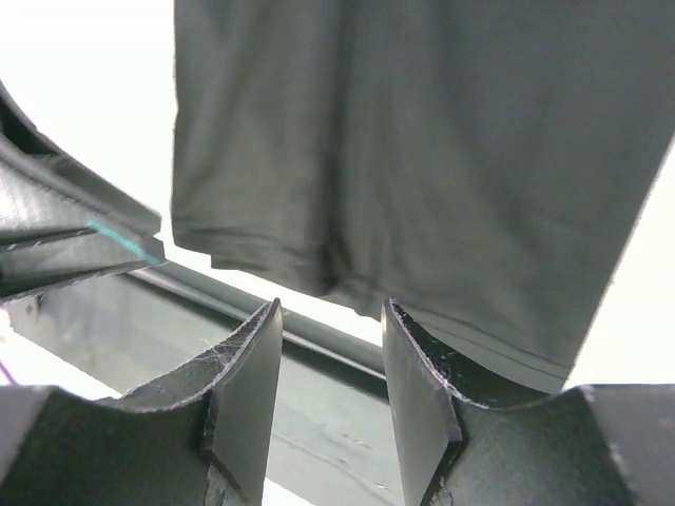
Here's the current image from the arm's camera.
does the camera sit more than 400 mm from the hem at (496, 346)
no
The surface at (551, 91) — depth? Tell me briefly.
154 mm or so.
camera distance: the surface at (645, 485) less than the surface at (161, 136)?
yes
